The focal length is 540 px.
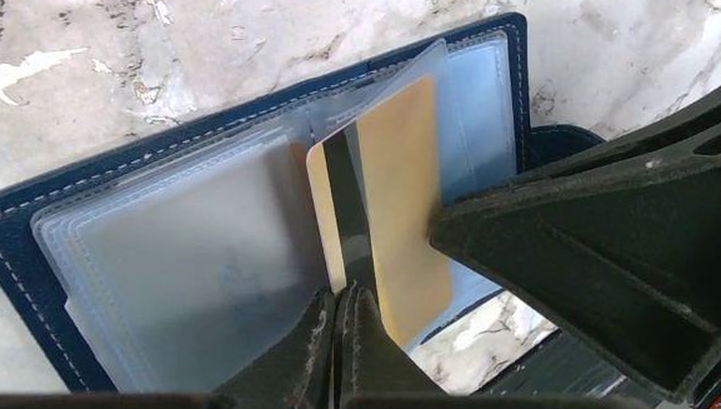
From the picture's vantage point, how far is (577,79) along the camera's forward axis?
203 millimetres

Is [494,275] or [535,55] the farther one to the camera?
[535,55]

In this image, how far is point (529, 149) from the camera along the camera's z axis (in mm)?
190

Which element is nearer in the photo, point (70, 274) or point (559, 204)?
point (70, 274)

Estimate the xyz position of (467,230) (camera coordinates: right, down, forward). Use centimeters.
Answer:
(3.2, 0.8, 15.9)

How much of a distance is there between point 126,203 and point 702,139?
130 mm

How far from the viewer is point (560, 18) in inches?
7.42

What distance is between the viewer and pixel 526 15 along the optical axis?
0.18 metres

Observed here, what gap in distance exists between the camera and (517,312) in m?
0.23

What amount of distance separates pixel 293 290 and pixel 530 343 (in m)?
0.14

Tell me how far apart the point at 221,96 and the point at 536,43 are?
0.11 meters

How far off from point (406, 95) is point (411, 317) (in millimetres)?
73

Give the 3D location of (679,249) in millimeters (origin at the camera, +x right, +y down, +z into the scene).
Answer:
(78, 11, 130)

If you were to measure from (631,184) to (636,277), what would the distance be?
0.083 ft

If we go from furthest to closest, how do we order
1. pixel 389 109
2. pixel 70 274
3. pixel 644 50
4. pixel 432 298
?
pixel 644 50
pixel 432 298
pixel 389 109
pixel 70 274

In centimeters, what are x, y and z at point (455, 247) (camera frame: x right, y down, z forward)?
(2.9, 1.3, 16.4)

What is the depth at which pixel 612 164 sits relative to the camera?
13.7 cm

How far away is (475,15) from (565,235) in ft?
0.24

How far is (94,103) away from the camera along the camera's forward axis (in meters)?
0.12

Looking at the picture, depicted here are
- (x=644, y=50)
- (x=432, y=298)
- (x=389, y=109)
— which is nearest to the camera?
(x=389, y=109)

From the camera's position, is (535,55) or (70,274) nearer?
(70,274)

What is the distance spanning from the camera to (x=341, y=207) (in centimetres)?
13.9

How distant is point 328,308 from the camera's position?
12.3 cm
